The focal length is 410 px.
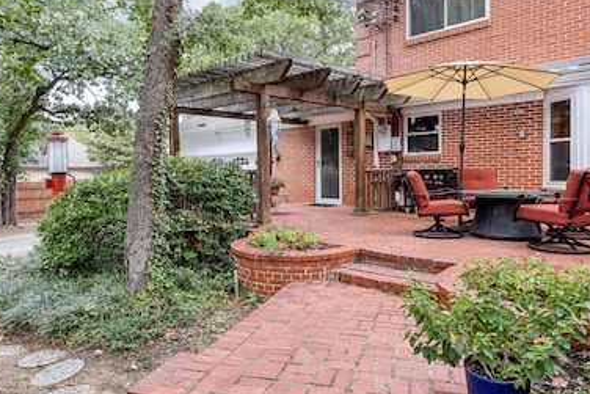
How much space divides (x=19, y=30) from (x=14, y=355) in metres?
8.04

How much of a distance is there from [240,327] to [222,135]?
14242 mm

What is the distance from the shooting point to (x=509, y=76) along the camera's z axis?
19.7 ft

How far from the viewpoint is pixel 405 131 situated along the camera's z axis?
10.0 metres

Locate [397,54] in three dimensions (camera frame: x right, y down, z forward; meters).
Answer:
(2.54, -3.55, 9.94)

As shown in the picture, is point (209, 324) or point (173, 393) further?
point (209, 324)

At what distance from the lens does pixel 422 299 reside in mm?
2305

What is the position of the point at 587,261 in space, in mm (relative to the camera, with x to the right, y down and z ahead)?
(3267, 703, 4627)

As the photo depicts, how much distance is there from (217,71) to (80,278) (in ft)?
12.6

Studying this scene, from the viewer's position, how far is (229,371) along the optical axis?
2.98 metres

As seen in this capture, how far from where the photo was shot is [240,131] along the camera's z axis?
53.5 feet

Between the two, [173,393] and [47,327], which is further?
[47,327]

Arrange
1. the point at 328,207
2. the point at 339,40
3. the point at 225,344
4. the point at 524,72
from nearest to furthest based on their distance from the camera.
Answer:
the point at 225,344 < the point at 524,72 < the point at 328,207 < the point at 339,40

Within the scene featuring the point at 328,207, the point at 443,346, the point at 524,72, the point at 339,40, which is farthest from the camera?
the point at 339,40

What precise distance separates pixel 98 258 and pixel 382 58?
25.7 feet

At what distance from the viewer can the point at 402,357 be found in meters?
3.09

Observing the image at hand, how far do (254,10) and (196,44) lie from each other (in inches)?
105

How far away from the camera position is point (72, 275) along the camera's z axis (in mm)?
6412

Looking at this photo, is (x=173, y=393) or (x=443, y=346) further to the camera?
(x=173, y=393)

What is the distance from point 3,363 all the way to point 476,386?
168 inches

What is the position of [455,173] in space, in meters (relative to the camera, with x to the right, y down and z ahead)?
(3.35, -0.51, 8.52)

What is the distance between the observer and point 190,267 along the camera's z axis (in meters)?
6.01

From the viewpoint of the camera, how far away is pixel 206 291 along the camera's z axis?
530cm
